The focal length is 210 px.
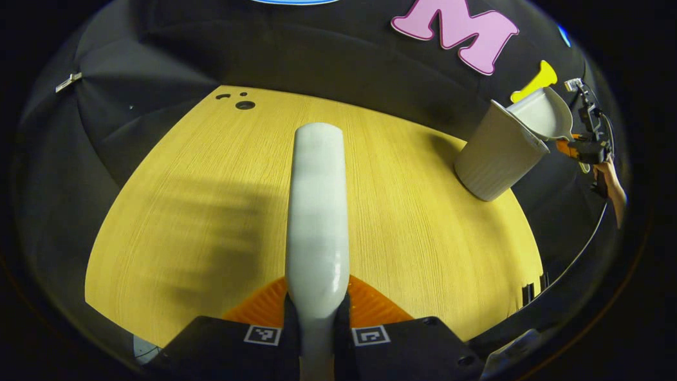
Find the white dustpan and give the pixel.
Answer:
(544, 113)

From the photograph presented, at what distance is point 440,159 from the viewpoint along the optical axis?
0.530 m

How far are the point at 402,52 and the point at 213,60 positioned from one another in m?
0.522

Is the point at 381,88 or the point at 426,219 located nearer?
the point at 426,219

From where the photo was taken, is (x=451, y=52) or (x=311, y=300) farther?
(x=451, y=52)

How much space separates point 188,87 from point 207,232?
51.9 centimetres

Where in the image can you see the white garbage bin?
[498,153]

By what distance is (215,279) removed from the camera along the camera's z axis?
20.2cm

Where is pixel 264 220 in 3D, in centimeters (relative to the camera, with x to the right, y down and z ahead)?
(-10.6, 5.0, 28.1)

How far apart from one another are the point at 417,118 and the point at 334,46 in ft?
1.223

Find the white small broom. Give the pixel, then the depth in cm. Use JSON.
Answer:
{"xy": [318, 217], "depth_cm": 11.5}

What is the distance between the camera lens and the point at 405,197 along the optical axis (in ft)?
1.269

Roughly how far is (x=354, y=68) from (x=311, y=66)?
0.116 m

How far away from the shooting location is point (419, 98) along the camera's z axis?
1.789 ft

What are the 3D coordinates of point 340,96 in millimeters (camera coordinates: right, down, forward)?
(13, -318, 561)

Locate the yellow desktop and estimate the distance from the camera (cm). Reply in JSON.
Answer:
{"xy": [192, 204], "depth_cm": 25.3}

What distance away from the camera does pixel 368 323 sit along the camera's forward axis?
79mm

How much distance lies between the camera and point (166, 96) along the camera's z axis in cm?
37.6

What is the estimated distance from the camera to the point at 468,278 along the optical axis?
0.968 ft

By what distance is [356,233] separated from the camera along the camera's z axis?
30.5 centimetres
